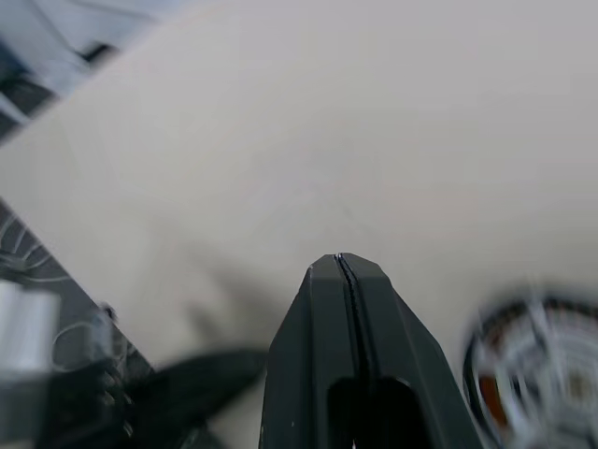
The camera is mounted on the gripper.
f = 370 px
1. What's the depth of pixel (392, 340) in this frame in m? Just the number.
0.063
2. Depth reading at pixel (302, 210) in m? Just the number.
0.266
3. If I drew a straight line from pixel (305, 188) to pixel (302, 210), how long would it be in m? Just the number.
0.019
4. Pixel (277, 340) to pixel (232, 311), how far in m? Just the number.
0.178
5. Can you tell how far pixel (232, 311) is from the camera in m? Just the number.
0.241
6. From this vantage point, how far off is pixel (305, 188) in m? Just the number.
0.275
